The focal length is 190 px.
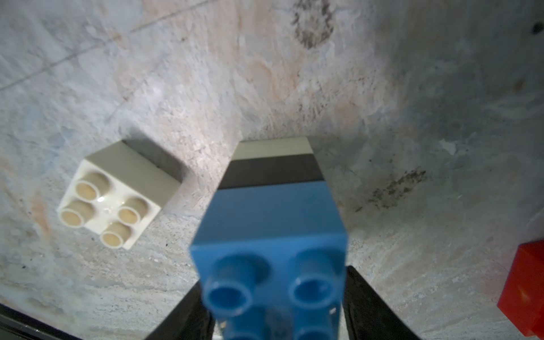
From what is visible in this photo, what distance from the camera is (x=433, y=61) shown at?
0.257 feet

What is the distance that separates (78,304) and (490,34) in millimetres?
272

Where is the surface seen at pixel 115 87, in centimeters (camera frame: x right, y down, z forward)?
(-6.6, -3.0, 7.8)

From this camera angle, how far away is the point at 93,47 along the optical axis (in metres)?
0.072

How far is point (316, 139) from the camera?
90mm

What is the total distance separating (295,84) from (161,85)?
0.180 ft

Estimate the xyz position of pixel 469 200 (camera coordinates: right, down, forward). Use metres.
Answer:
(0.107, 0.017, 0.106)

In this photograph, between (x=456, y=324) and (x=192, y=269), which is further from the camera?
(x=456, y=324)

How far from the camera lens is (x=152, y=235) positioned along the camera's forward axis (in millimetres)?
111

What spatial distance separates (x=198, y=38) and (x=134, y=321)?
0.190 metres

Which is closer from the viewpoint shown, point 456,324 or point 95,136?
point 95,136

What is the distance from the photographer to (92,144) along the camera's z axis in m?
0.087

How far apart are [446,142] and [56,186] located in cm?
19.3

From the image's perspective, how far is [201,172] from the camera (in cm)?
9.5

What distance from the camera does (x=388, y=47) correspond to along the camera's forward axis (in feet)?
0.249

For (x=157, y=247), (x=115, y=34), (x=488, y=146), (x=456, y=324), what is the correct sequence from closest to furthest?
(x=115, y=34) < (x=488, y=146) < (x=157, y=247) < (x=456, y=324)

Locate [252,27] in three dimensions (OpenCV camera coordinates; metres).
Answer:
(-0.009, -0.049, 0.071)

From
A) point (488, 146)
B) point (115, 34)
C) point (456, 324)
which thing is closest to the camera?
point (115, 34)

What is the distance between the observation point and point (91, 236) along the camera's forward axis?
0.110 m

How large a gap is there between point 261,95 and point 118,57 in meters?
0.056

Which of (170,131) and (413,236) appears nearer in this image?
(170,131)

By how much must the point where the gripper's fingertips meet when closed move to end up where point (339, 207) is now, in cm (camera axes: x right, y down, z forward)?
(3.4, -3.0, 1.1)

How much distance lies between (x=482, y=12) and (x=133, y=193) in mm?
149

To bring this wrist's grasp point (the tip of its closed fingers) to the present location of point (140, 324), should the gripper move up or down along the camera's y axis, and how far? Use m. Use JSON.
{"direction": "down", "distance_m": 0.063}

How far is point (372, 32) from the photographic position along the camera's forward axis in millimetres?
74

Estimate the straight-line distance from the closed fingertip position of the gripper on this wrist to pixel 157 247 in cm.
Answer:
7.6

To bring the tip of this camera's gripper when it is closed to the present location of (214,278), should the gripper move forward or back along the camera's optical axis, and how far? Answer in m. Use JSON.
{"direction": "back", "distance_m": 0.050}
